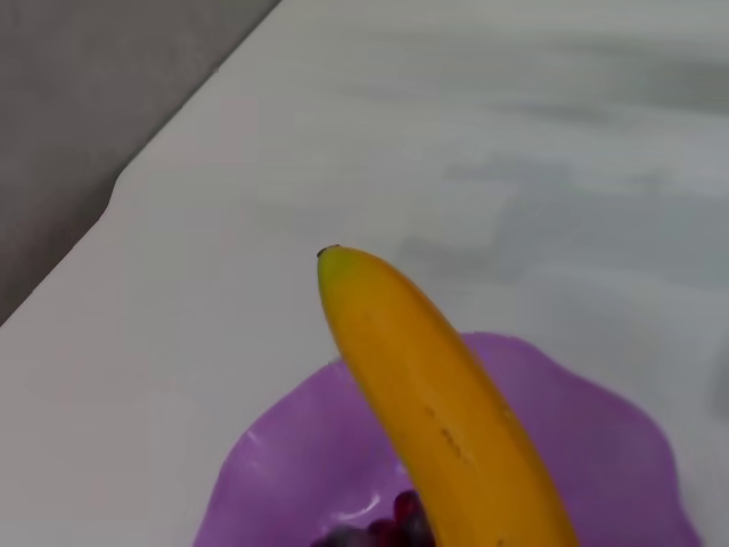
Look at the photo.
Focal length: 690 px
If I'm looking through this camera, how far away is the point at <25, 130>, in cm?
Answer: approx. 54 cm
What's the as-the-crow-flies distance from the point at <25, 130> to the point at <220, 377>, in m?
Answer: approx. 0.26 m
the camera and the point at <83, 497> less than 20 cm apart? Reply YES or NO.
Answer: NO
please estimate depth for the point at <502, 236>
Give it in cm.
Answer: approx. 44 cm
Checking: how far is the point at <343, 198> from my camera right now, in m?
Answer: approx. 0.50 m
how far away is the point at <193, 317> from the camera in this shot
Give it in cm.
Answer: approx. 47 cm
